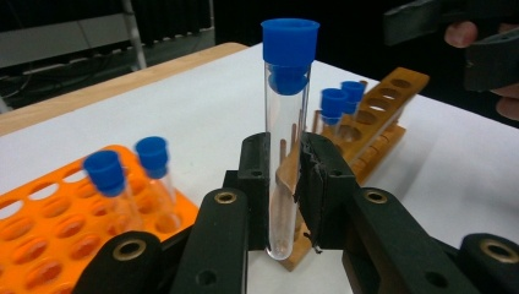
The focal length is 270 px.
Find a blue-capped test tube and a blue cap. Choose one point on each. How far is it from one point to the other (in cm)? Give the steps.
Blue-capped test tube: at (289, 33), depth ≈ 6.0 cm
Blue cap: at (102, 163), depth ≈ 12.3 cm
Gap across the image ≈ 8.7 cm
Depth gap = 12.3 - 6.0 = 6.3 cm
Straight-line distance = √(gap across the image² + depth gap²) = √(8.7² + 6.3²) = 10.7 cm
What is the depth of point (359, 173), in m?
0.271
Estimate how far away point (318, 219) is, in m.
0.079
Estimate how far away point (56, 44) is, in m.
1.402
